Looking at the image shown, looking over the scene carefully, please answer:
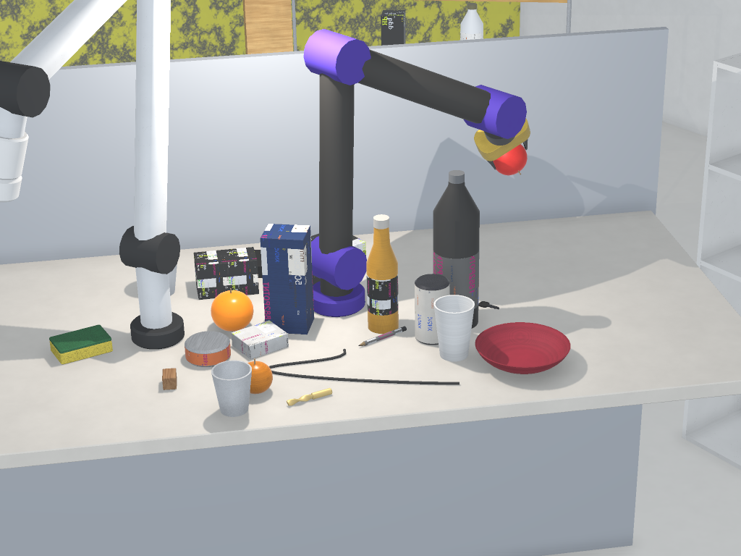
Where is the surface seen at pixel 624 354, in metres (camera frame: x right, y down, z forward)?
(0.473, 0.142, 2.726)

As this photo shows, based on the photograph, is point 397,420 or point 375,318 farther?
point 375,318

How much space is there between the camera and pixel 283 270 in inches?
108.98

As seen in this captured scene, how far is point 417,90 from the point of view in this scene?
2.760m

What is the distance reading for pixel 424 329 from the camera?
108.63 inches

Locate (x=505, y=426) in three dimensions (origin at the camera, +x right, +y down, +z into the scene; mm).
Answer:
(325, 356, 3519)

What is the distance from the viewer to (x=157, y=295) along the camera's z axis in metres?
2.752

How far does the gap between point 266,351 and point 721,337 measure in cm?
86.1

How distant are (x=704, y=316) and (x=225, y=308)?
93.1cm

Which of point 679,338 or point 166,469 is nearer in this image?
point 679,338

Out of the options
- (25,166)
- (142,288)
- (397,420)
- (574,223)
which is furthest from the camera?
(574,223)

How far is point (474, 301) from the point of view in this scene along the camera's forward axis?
2809 mm

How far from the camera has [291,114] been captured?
3095 millimetres

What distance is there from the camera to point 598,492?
3.647m

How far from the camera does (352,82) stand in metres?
2.705

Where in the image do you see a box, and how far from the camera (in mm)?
(260, 339), 2745 mm

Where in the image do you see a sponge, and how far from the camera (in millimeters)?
[80, 344], 2742 millimeters

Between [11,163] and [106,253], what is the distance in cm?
92.4

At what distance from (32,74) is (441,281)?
0.894 m
